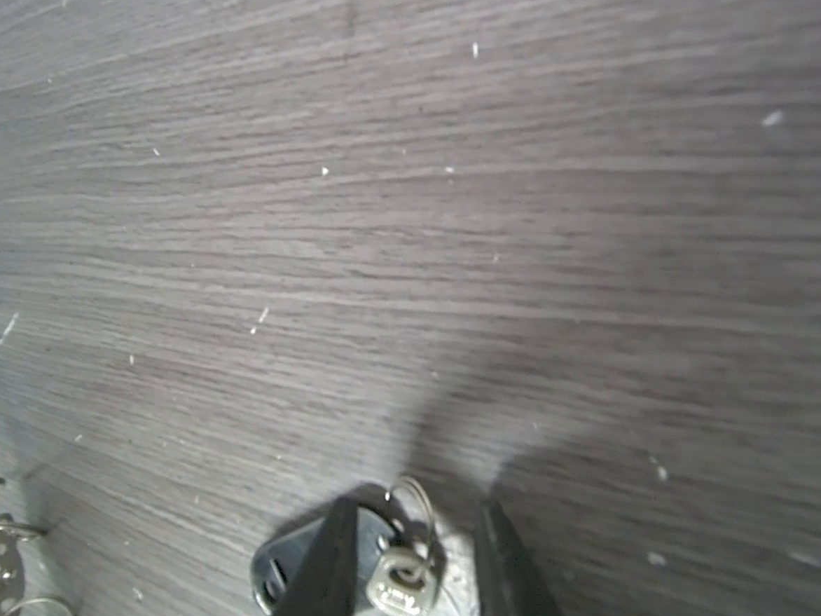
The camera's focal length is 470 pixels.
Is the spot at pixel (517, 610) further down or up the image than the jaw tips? down
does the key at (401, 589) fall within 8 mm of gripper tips nope
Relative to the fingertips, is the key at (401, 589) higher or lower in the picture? lower
